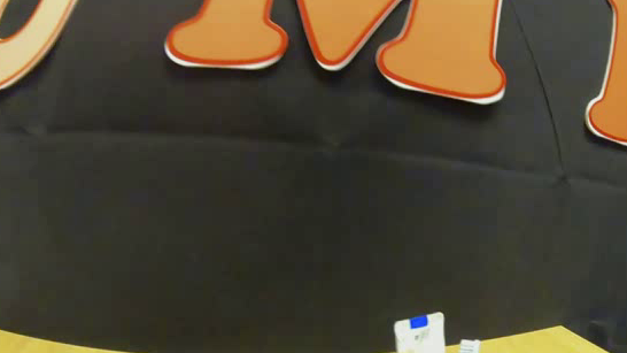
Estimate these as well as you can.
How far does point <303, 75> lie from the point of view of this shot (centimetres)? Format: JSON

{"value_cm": 35.0}

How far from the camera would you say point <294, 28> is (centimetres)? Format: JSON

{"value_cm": 34.0}

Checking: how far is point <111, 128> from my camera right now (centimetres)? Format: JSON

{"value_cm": 34.5}

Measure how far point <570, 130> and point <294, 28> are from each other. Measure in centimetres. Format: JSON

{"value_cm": 35.7}

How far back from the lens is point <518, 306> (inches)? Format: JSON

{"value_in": 17.3}

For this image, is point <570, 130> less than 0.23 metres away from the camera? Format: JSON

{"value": false}

